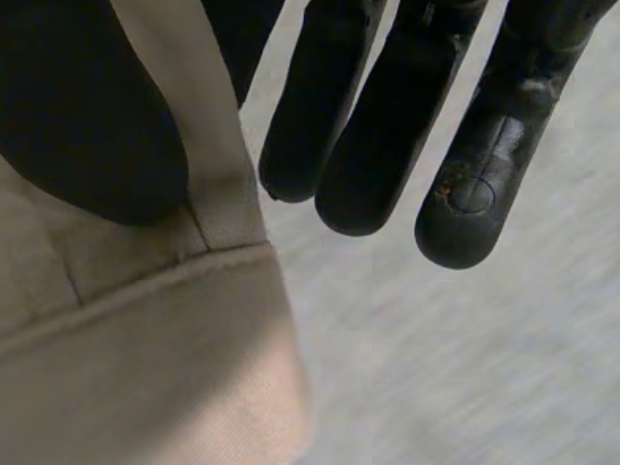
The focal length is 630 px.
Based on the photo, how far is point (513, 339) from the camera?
1.767 ft

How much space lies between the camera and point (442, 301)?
548 millimetres

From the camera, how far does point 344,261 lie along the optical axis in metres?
0.561

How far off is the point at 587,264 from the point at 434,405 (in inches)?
6.87

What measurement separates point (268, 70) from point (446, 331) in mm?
286

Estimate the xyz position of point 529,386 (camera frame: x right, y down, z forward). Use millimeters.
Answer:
(184, 130, 535)

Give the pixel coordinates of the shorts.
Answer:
(35, 415)

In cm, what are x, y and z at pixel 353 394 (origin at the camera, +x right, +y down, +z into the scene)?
(3.8, 14.4, 55.4)

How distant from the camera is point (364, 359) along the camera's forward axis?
55.5 cm

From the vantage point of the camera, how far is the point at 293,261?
0.567m

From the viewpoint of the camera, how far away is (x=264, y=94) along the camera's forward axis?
58.1 cm

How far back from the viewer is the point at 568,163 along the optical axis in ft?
1.771

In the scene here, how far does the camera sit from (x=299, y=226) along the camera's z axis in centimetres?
56.8

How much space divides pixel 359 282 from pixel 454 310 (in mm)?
85

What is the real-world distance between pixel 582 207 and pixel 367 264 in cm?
18.4
